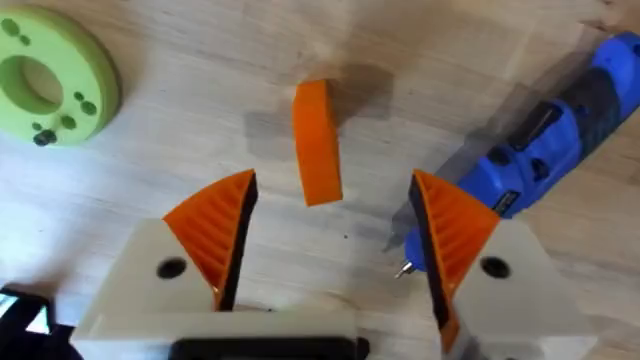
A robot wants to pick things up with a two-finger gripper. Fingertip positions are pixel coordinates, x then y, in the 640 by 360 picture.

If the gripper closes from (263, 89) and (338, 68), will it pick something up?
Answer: No

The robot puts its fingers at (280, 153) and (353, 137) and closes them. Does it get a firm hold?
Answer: Yes

